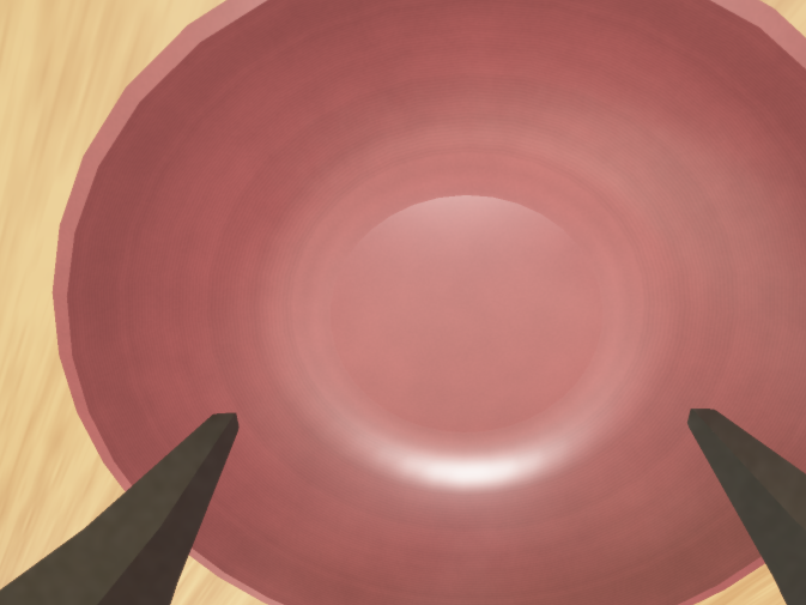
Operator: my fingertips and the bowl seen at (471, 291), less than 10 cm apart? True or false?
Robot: true
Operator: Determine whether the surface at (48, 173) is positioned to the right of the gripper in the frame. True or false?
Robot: false
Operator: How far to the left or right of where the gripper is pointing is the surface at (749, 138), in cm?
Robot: right 5.6 cm
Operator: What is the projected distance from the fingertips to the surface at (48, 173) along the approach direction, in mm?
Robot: about 48 mm
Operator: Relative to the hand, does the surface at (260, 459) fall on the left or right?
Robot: left
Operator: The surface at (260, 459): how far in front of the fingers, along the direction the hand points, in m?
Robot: about 0.027 m
